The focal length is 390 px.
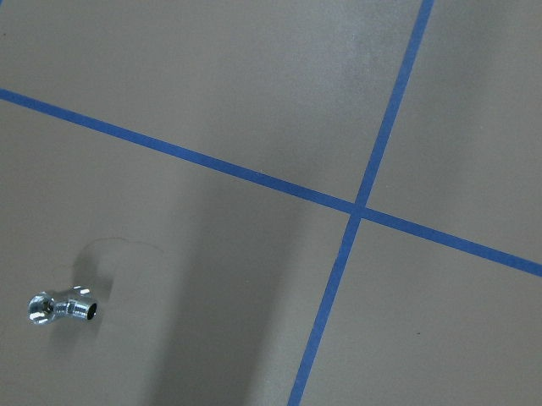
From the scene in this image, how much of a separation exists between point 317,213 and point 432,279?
115mm

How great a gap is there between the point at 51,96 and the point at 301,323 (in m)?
0.321

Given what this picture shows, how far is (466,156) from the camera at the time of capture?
34.5 centimetres

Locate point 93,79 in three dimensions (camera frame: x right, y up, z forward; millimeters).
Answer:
(-171, 118, 375)

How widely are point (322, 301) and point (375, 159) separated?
0.446 feet

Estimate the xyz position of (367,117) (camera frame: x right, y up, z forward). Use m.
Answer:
(0.087, 0.076, 0.353)

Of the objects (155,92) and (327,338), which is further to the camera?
(155,92)

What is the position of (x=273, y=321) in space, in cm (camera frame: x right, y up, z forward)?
(0.3, -10.8, 35.0)

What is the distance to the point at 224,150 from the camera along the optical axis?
362 mm

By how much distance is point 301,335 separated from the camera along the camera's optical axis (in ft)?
1.141

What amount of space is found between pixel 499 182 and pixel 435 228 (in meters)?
0.068

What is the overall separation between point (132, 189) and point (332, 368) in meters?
0.244

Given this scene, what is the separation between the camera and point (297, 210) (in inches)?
13.93

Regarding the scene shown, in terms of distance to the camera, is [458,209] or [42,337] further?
[42,337]

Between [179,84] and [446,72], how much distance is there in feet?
0.803

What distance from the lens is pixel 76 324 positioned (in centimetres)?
36.4

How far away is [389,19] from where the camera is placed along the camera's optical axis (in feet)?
1.168

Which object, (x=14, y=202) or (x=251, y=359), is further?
(x=14, y=202)

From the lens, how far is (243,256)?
1.166ft

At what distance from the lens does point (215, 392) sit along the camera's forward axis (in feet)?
1.151

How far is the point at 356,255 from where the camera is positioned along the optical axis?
34.8 centimetres
